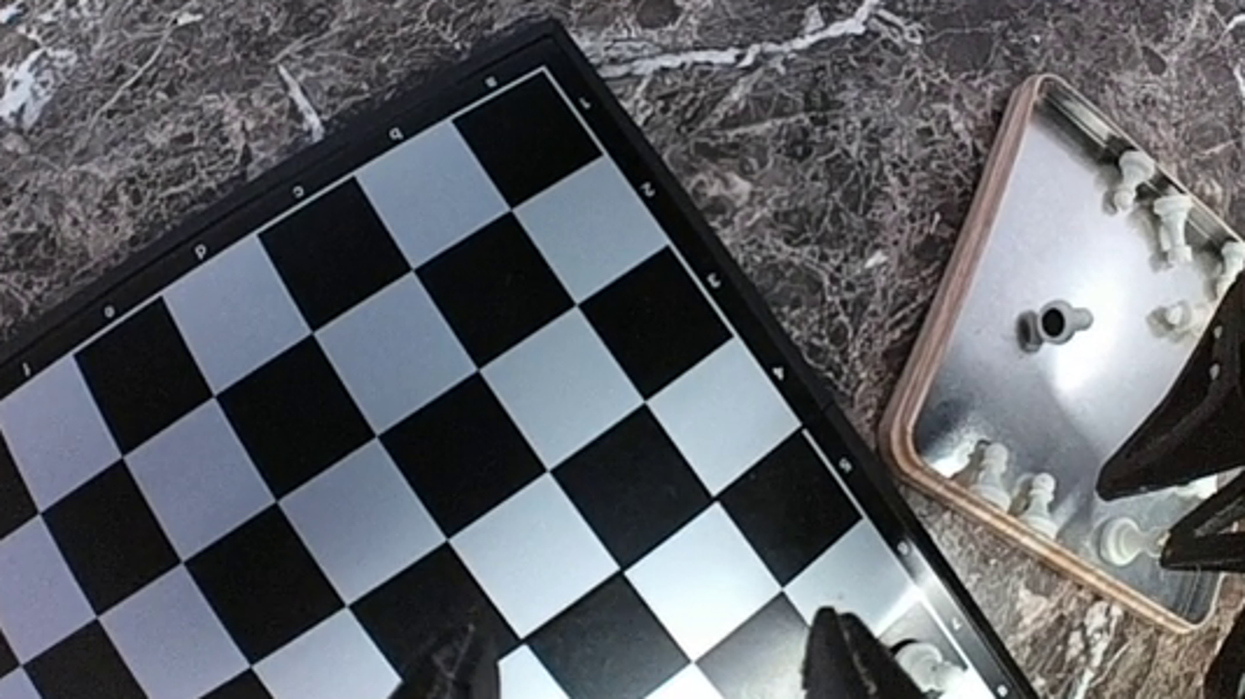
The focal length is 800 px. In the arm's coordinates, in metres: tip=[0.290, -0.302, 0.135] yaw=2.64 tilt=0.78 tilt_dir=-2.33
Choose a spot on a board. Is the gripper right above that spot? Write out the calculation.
Board: at (460, 371)
Where the gripper would land: (551, 580)
Gap right in the picture ≈ -0.024 m
Gap up in the picture ≈ 0.053 m
Picture right, in the arm's axes = (cos(yaw), sin(yaw)) = (cos(2.64), sin(2.64)) = (-0.877, 0.481)
Picture up, in the arm's axes = (-sin(yaw), cos(yaw)) = (-0.481, -0.877)
Move = gap right × picture right + gap up × picture up = -0.024 × (-0.877, 0.481) + 0.053 × (-0.481, -0.877) = (-0.004, -0.058) m
New position = tip + move = (0.290, -0.302) + (-0.004, -0.058) = (0.286, -0.360) m
Distance to move = √((-0.004)² + (-0.058)²) = 0.058 m
Lined up (within 0.02 m)? 0.058 ≥ 0.02, so no
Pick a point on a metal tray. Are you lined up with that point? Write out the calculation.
Metal tray: at (1045, 241)
Where the gripper would land: (551, 580)
Gap right in the picture ≈ 0.183 m
Gap up in the picture ≈ 0.105 m
Picture right, in the arm's axes = (cos(yaw), sin(yaw)) = (cos(2.64), sin(2.64)) = (-0.877, 0.481)
Picture up, in the arm's axes = (-sin(yaw), cos(yaw)) = (-0.481, -0.877)
Move = gap right × picture right + gap up × picture up = 0.183 × (-0.877, 0.481) + 0.105 × (-0.481, -0.877) = (-0.211, -0.004) m
New position = tip + move = (0.290, -0.302) + (-0.211, -0.004) = (0.079, -0.306) m
Distance to move = √((-0.211)² + (-0.004)²) = 0.211 m
Lined up (within 0.02 m)? 0.211 ≥ 0.02, so no
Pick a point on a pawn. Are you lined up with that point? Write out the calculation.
Pawn: at (1040, 488)
Where the gripper would land: (551, 580)
Gap right in the picture ≈ 0.163 m
Gap up in the picture ≈ 0.015 m
Picture right, in the arm's axes = (cos(yaw), sin(yaw)) = (cos(2.64), sin(2.64)) = (-0.877, 0.481)
Picture up, in the arm's axes = (-sin(yaw), cos(yaw)) = (-0.481, -0.877)
Move = gap right × picture right + gap up × picture up = 0.163 × (-0.877, 0.481) + 0.015 × (-0.481, -0.877) = (-0.150, 0.065) m
New position = tip + move = (0.290, -0.302) + (-0.150, 0.065) = (0.140, -0.237) m
Distance to move = √((-0.150)² + 0.065²) = 0.163 m
Lined up (within 0.02 m)? 0.163 ≥ 0.02, so no
